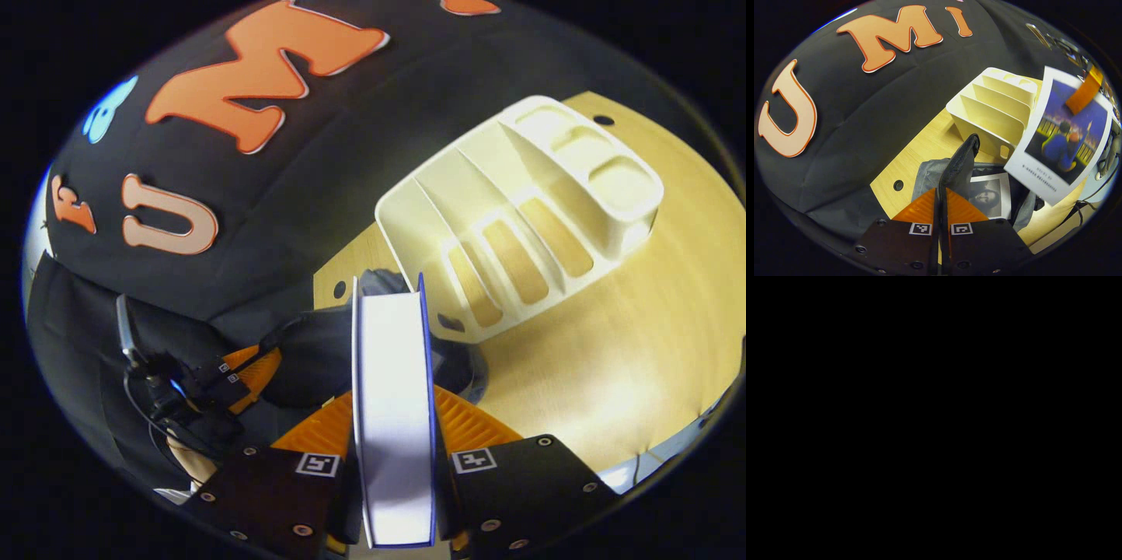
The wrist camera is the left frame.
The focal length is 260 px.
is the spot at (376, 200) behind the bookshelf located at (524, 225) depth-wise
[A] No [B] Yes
B

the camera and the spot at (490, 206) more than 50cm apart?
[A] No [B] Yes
A

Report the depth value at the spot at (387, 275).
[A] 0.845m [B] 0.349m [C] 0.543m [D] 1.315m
C

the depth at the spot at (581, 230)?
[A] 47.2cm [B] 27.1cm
B

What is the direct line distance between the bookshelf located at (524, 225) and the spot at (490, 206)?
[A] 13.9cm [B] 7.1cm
B

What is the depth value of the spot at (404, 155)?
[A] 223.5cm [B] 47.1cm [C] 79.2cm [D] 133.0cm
B

